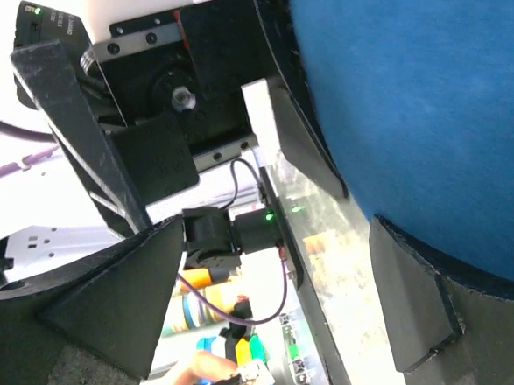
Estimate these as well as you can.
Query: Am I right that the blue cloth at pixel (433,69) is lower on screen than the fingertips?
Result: no
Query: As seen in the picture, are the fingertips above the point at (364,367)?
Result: yes
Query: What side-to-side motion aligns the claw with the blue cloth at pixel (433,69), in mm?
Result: 45 millimetres to the right
